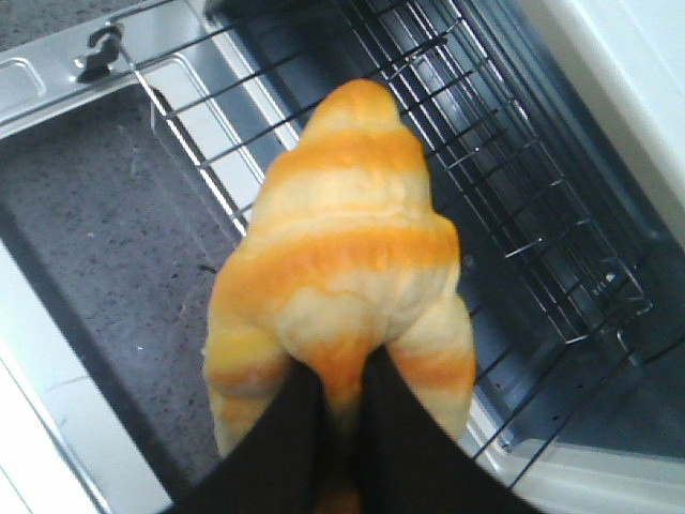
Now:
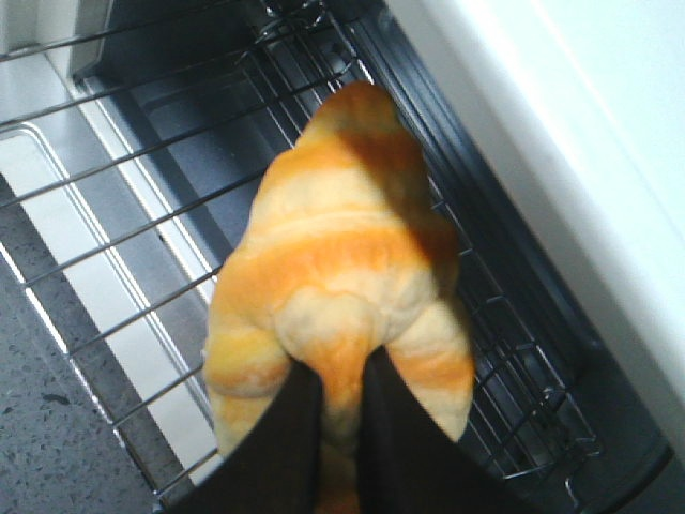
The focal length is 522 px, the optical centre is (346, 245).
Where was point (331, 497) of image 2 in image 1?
on the gripper
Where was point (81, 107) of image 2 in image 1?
[213, 39]
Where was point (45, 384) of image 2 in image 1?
[199, 258]
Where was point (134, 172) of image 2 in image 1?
[255, 89]
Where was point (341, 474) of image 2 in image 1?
moved
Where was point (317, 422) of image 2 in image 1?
on the gripper
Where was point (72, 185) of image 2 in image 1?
[211, 100]
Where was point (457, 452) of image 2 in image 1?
on the gripper
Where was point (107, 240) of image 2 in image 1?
[239, 141]
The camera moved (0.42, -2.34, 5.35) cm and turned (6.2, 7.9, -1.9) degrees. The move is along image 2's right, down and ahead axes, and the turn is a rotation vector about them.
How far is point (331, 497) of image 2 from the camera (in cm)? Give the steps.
Same point in image 1: it moves with the camera, so can't triangulate
Estimated depth ≈ 9.9 cm
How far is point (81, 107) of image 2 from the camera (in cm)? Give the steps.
Same point in image 1: (213, 39)
Lens distortion: small
Corrected for the turn = (213, 39) rotated by (-6.2, -7.9, 1.9) degrees = (146, 89)
Parallax in x = 146 - 81 = 65 px
Pixels from centre = 146 - 346 = -200 px
Depth = (focal length × move right - pixels from centre × move ahead) / parallax = (522 × 0.42 - (-200) × 5.35) / 65 = (219.24 - (-1070)) / 65 = 1289.24 / 65 = 19.8 cm
